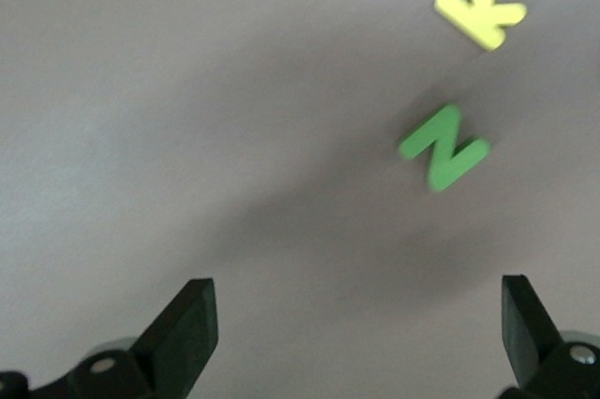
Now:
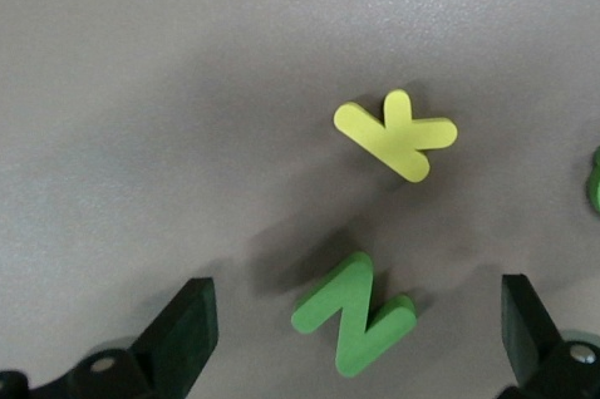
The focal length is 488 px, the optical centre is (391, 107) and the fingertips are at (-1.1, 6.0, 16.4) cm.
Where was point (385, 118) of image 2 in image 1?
[474, 1]
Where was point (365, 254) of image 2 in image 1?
[453, 103]
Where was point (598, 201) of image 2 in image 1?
out of view
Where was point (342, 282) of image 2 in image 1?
[435, 122]
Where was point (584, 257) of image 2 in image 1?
out of view
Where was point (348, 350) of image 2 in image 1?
[438, 171]
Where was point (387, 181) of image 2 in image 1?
[470, 51]
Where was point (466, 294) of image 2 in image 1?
[526, 134]
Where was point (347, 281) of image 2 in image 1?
[439, 122]
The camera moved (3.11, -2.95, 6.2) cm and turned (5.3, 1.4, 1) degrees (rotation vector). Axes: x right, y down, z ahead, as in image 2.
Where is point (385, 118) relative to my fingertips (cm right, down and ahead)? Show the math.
Match in image 1: (474, 1)
Lens distortion: small
Corrected for the turn = (474, 1) rotated by (-5.3, -1.4, -1) degrees = (459, 46)
Shift in x = 459 - 385 = 74 px
Pixels from centre = 459 - 391 = 68 px
Depth = (focal length · move right - pixels from centre · move ahead) / shift = (488 · 3.11 - 68 · 6.2) / 74 = (1517.68 - 421.6) / 74 = 1096.08 / 74 = 14.8 cm
Right of the camera = (x - centre x) · depth / focal length = (385 - 391) · 14.8 / 488 = -0.2 cm
Down from the camera = (y - centre y) · depth / focal length = (118 - 107) · 14.8 / 488 = 0.3 cm
From the fingertips = (right, down, depth) - fingertips = (-0.2, 0.3, 14.8) - (-1.1, 6.0, 16.4) = (0.9, -5.7, -1.6) cm
Would the fingertips close on that exact spot? no
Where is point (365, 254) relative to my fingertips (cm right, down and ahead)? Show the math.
Match in image 1: (453, 103)
Lens distortion: small
Corrected for the turn = (453, 103) rotated by (-5.3, -1.4, -1) degrees = (441, 147)
Shift in y = 147 - 254 = -107 px
Pixels from centre = 147 - 107 = 40 px
Depth = (focal length · move down - pixels from centre · move ahead) / shift = (488 · (-2.95) - 40 · 6.2) / (-107) = (-1439.6 - 248) / (-107) = -1687.6 / (-107) = 15.8 cm
Right of the camera = (x - centre x) · depth / focal length = (365 - 391) · 15.8 / 488 = -0.8 cm
Down from the camera = (y - centre y) · depth / focal length = (254 - 107) · 15.8 / 488 = 4.8 cm
From the fingertips = (right, down, depth) - fingertips = (-0.8, 4.8, 15.8) - (-1.1, 6.0, 16.4) = (0.3, -1.2, -0.6) cm
Would the fingertips close on that exact spot? maybe
